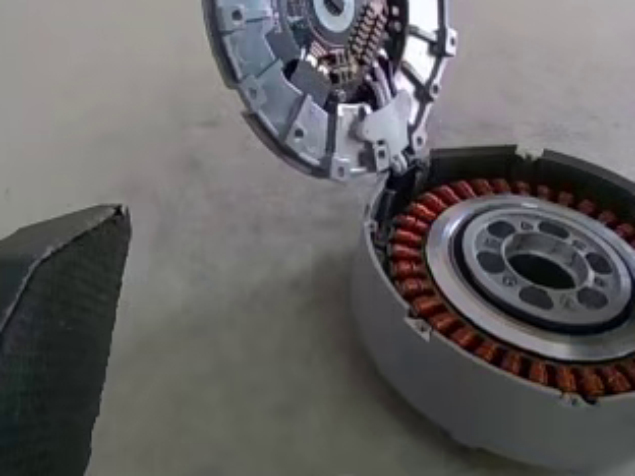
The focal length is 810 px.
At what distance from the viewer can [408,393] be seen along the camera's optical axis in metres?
0.190

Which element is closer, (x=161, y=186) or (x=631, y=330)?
(x=631, y=330)

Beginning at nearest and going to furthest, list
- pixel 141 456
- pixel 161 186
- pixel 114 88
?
pixel 141 456 < pixel 161 186 < pixel 114 88

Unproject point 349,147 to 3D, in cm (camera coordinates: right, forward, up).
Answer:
(0.8, 20.3, 2.3)

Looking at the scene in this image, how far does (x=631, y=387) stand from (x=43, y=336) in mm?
144

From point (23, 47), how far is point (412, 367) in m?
0.201

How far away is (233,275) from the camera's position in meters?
0.225

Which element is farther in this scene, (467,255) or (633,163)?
(633,163)

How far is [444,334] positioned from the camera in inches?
7.48

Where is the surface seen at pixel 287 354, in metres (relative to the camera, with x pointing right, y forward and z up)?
(-0.007, 0.207, -0.029)

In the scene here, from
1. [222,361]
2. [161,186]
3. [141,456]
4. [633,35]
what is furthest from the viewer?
[633,35]

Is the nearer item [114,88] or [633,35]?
[114,88]

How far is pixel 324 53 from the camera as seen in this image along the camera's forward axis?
0.197 metres

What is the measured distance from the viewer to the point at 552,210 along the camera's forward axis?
0.728ft

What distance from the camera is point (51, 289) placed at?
79 millimetres

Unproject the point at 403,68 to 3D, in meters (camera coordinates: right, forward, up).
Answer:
(0.024, 0.217, 0.047)

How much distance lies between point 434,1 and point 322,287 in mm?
88

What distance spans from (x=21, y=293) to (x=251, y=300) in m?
0.148

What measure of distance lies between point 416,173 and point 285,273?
4.6cm

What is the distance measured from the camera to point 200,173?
0.839 ft

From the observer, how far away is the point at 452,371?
0.585 ft

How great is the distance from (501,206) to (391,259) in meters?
0.037

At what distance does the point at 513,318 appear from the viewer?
19.2 cm
